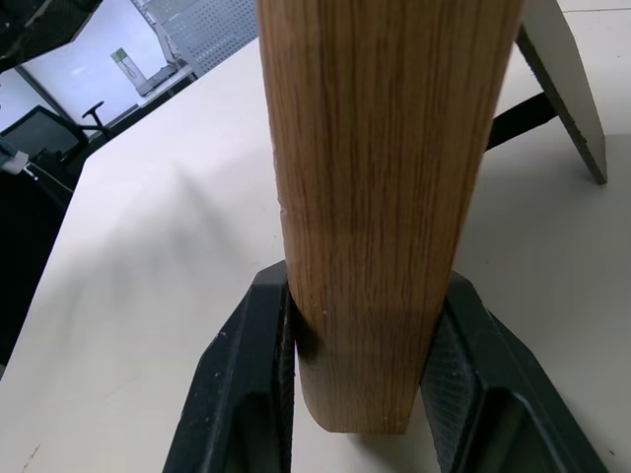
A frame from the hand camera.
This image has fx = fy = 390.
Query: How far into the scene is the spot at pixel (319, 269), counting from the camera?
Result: Roughly 2.5 in
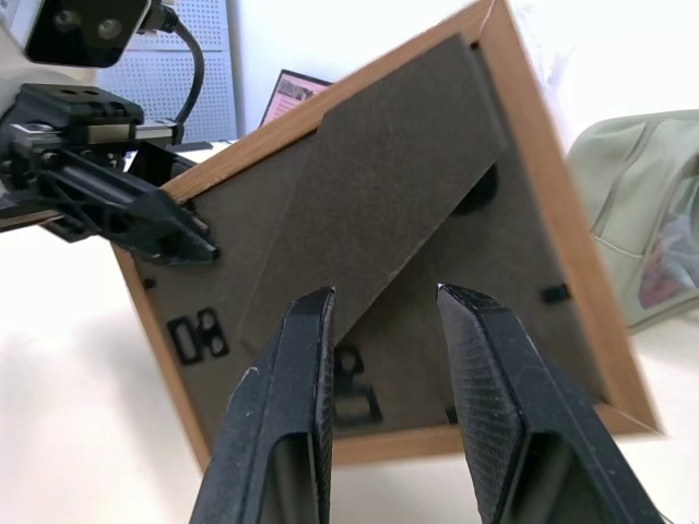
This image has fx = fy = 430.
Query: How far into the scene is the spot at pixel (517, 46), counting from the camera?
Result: Roughly 4.7 in
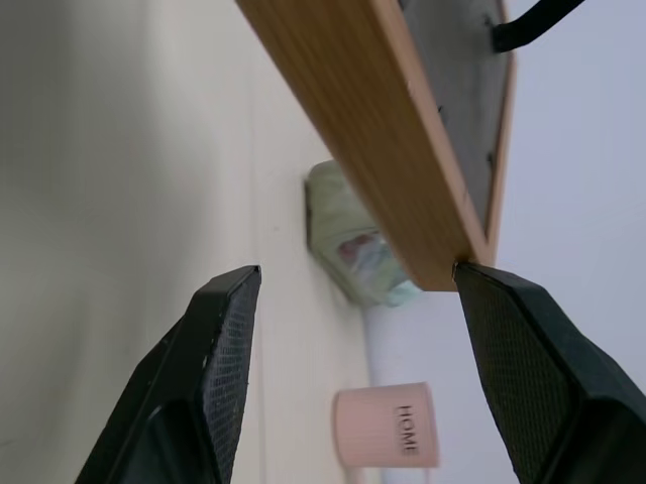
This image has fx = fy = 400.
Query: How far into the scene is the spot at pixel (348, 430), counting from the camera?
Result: Roughly 15.6 in
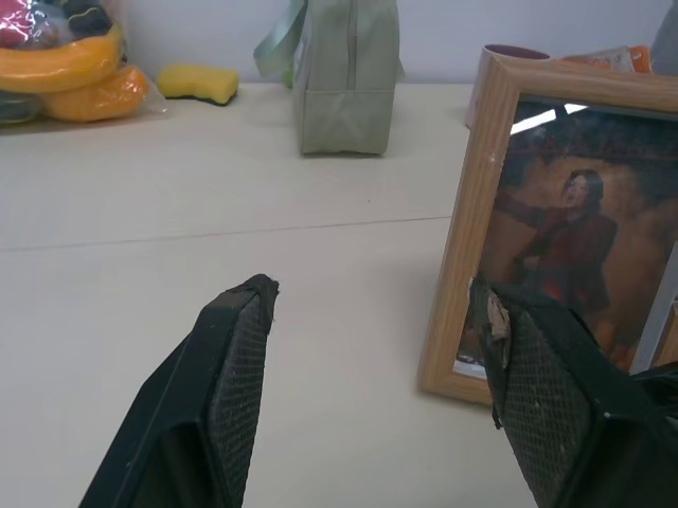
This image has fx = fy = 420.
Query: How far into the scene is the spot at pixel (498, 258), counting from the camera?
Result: Roughly 7.9 in
